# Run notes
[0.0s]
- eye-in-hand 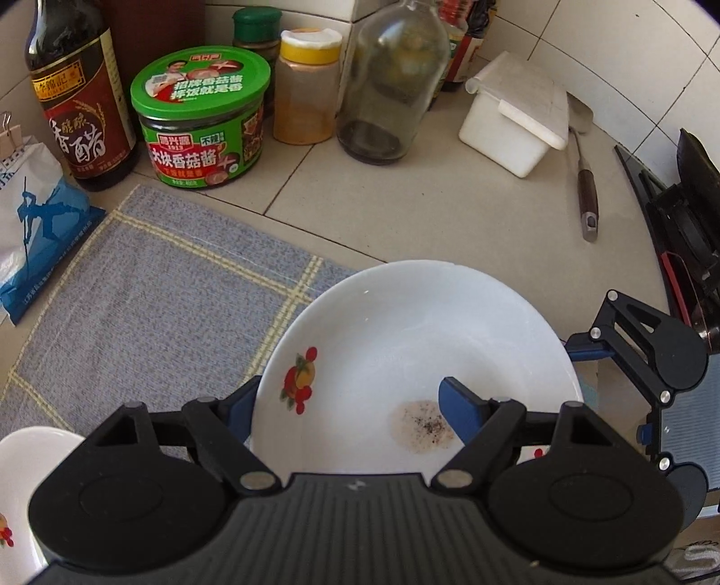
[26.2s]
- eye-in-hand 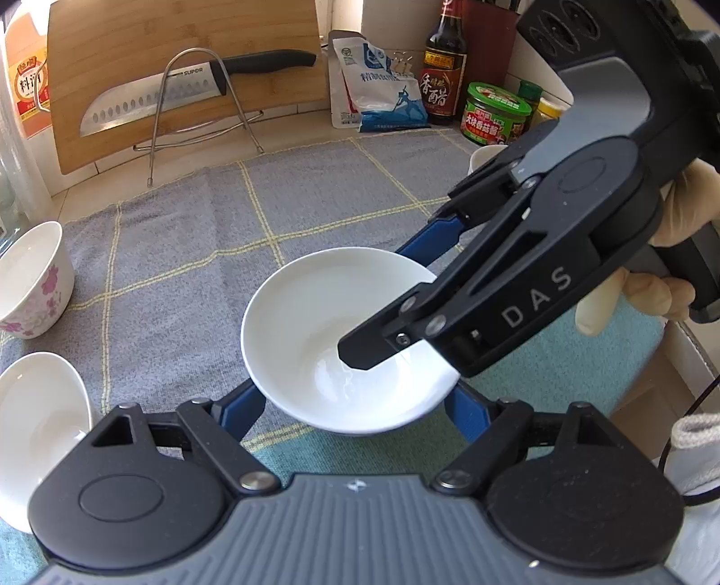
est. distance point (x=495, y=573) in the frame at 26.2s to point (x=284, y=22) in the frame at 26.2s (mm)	494
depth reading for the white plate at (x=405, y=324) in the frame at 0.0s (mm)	171
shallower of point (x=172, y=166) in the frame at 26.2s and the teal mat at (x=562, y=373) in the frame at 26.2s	teal mat at (x=562, y=373) in the frame at 26.2s
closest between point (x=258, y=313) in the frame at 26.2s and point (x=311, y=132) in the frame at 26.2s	point (x=258, y=313) in the frame at 26.2s
